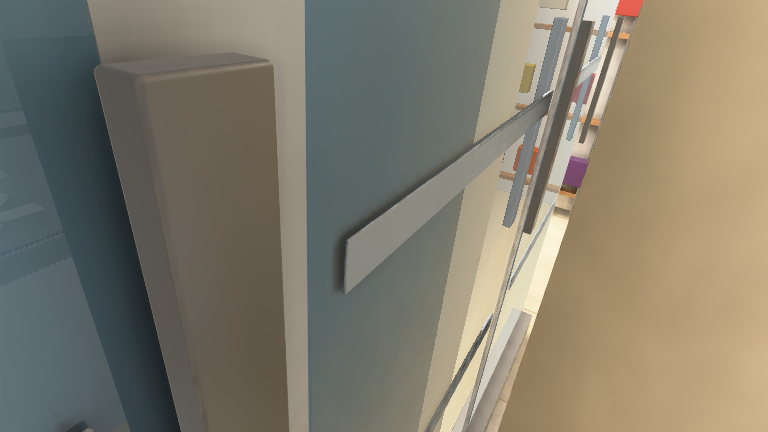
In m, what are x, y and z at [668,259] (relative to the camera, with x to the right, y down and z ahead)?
(0.407, 0.062, 0.596)

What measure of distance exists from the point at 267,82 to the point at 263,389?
0.12 meters

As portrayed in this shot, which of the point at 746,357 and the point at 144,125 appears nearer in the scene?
the point at 144,125

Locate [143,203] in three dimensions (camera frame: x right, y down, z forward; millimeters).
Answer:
(-59, -3, 102)

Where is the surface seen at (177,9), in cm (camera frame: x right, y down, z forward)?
(-6.1, -6.1, 12.2)

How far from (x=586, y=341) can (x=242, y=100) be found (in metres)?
0.75

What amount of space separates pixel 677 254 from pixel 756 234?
0.09m

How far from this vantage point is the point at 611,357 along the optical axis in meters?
0.70

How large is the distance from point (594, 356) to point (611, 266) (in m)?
0.18

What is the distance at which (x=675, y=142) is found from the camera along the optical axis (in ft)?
1.77

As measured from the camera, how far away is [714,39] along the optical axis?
0.48 m

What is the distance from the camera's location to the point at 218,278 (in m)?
0.12

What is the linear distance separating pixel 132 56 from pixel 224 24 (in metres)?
0.03

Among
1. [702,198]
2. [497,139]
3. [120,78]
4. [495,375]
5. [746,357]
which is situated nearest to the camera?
[120,78]

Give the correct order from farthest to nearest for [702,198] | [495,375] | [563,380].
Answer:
[495,375]
[563,380]
[702,198]

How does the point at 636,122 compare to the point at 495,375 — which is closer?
the point at 636,122

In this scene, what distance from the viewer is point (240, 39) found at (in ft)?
0.47

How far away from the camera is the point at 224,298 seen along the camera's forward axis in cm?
12.7

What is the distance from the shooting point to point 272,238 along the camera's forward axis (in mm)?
138

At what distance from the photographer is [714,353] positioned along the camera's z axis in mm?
612

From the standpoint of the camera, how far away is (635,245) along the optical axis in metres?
0.61

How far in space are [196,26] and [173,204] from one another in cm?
6.3

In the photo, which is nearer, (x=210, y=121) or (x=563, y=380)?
(x=210, y=121)
